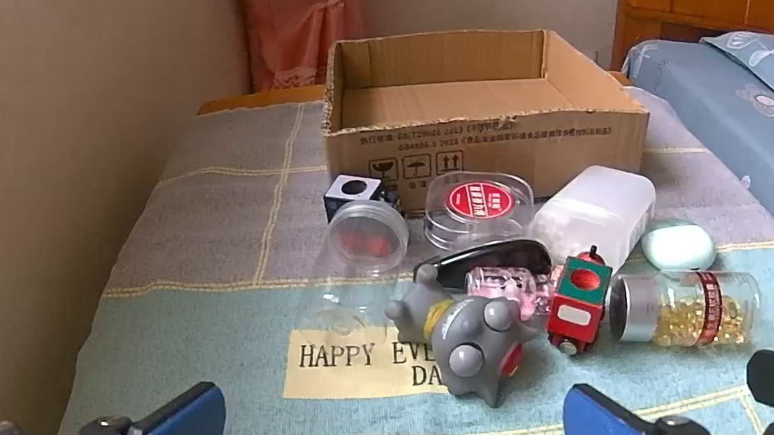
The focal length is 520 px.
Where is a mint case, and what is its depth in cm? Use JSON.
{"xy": [676, 246], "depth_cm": 33.0}
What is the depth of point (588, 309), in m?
0.261
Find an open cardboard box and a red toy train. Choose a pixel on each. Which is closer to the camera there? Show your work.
Open cardboard box: at (483, 130), depth: about 35.8 cm
Red toy train: at (578, 301), depth: about 26.2 cm
Compare the depths: 26.2 < 35.8
Closer to the camera: red toy train
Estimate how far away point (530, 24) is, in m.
1.289
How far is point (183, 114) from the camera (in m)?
0.690
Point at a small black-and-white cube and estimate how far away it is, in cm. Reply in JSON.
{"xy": [351, 194], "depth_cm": 36.1}
